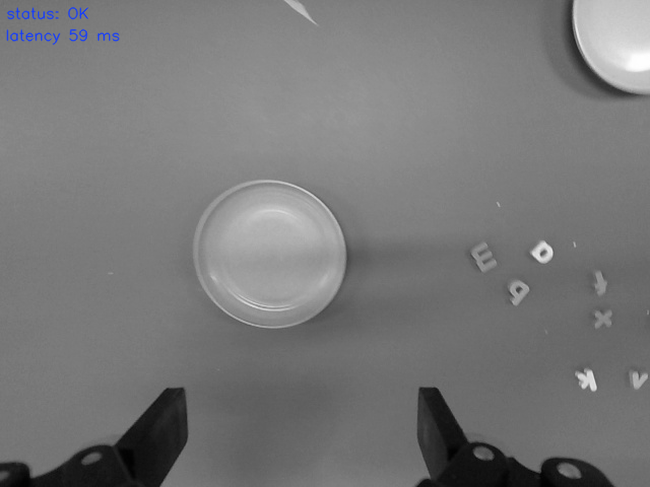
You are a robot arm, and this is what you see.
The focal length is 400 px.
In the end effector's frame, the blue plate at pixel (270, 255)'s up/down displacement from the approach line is 20 mm up.
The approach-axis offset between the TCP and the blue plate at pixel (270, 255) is 374 mm.
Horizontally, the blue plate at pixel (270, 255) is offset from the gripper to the left.
